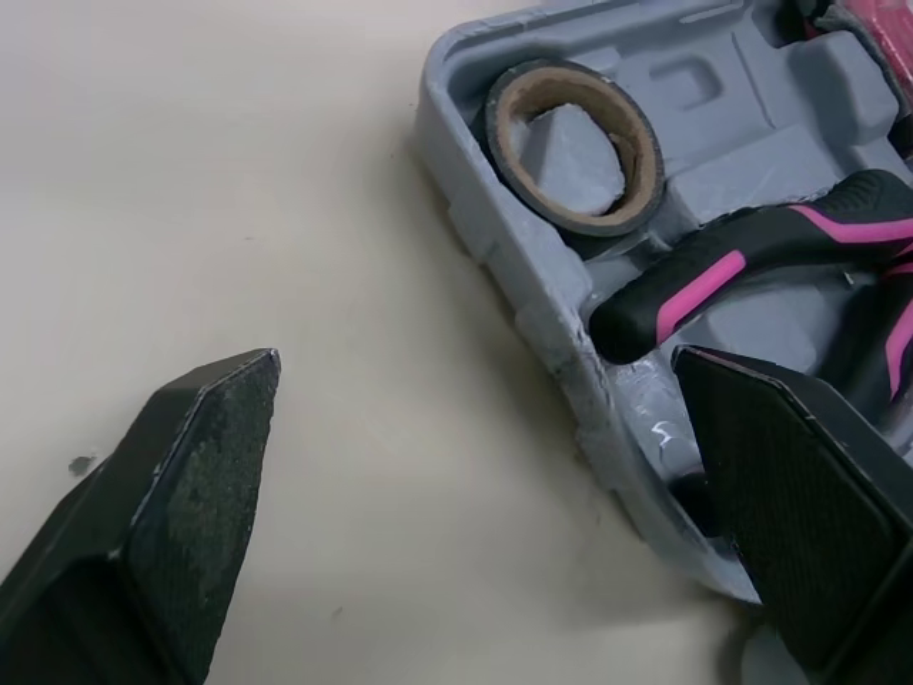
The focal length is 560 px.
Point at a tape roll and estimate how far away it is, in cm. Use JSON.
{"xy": [572, 136], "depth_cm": 11.2}
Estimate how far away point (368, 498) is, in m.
0.10
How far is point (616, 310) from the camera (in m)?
0.10
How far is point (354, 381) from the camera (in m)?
0.10
